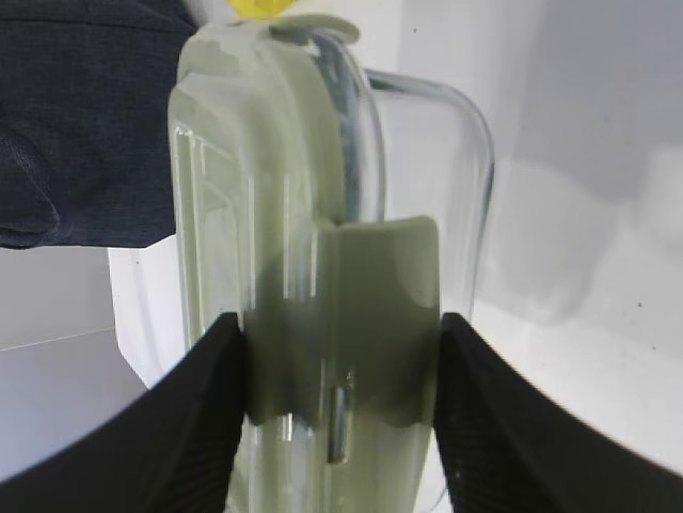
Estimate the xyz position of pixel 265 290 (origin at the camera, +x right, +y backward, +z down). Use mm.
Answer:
(-16, -105, 11)

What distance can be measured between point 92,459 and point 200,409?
0.055 feet

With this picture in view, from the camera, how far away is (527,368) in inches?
7.88

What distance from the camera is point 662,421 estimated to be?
161 millimetres

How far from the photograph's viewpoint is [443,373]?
104mm

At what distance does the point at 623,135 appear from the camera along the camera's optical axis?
161 mm

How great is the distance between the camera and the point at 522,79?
188 millimetres

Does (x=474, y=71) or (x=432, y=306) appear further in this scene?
(x=474, y=71)

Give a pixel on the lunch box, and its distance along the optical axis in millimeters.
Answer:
[319,322], 96 millimeters

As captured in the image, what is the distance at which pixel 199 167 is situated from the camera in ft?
0.467

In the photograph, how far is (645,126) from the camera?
0.156 m

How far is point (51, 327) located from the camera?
126.8 centimetres

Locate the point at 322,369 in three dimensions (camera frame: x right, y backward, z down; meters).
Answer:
(-0.004, -0.098, 0.025)

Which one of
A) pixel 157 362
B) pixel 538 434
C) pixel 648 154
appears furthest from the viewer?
pixel 157 362

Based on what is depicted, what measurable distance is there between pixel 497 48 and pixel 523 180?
5.0cm

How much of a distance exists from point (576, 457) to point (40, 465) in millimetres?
67

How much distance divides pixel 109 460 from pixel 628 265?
0.155m

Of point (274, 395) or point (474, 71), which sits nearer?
point (274, 395)
